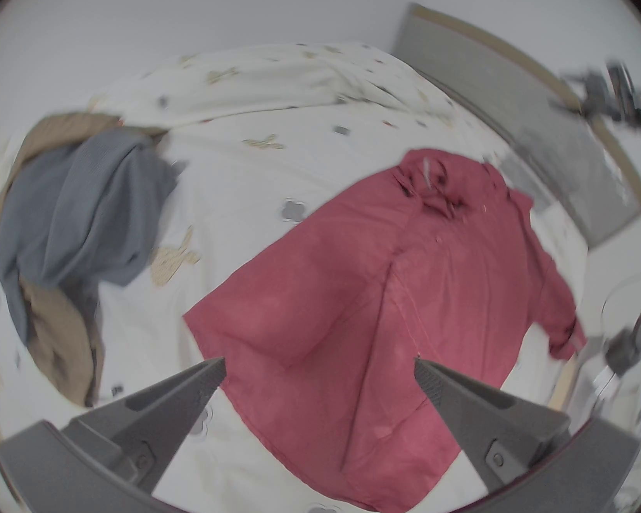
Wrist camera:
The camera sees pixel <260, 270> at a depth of 22.3cm.
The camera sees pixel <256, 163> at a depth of 31.0cm.
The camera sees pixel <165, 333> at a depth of 17.7cm.
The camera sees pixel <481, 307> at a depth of 23.2cm.
